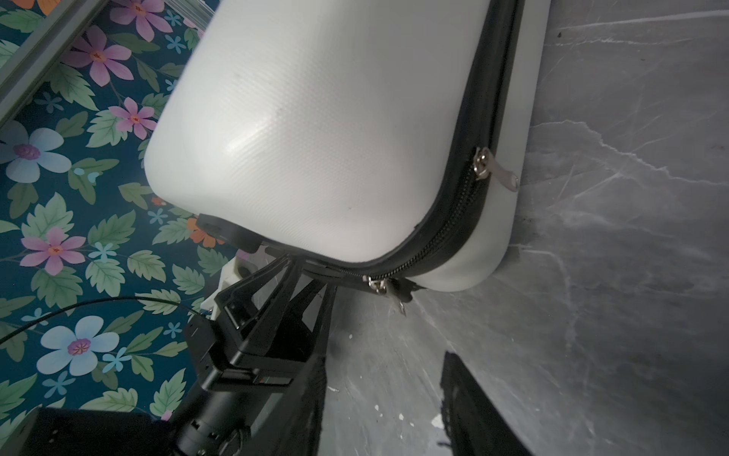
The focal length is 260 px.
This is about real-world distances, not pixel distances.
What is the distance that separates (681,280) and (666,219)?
0.035 metres

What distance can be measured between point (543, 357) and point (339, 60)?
0.197 meters

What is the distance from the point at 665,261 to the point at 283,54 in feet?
0.711

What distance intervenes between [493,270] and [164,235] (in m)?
0.623

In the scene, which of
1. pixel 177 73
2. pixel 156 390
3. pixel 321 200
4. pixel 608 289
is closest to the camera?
pixel 321 200

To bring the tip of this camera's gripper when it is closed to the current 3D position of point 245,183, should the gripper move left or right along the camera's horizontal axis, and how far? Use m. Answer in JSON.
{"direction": "left", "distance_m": 0.046}

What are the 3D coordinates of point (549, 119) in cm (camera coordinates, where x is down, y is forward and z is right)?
(-8.3, 22.3, 14.6)

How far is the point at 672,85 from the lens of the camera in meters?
0.175

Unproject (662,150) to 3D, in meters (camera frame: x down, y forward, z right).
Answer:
(-0.043, 0.166, 0.183)

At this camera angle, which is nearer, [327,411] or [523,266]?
[523,266]

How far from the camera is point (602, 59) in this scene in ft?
0.697

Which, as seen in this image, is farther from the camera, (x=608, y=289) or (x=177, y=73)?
(x=177, y=73)

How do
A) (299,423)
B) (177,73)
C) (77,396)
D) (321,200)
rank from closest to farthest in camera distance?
(299,423) < (321,200) < (77,396) < (177,73)

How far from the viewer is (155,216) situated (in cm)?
51.3

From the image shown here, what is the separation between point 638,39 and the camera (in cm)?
20.0

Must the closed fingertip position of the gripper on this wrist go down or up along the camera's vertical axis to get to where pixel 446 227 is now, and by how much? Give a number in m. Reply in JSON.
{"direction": "up", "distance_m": 0.048}

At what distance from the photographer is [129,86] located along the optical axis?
492mm

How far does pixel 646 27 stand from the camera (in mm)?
200

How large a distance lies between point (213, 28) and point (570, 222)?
0.226m

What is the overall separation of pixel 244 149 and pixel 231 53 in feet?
0.090

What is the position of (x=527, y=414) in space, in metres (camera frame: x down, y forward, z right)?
(0.116, 0.162, 0.092)

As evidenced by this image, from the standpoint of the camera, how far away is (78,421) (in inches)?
6.12

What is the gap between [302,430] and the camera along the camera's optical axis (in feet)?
0.235

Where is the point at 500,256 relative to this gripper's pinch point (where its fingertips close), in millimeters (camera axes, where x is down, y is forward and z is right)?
(-26, 90, 86)

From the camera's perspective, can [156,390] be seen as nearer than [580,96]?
No

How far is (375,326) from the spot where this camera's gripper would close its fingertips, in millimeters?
177

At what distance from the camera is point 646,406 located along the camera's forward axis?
133 millimetres
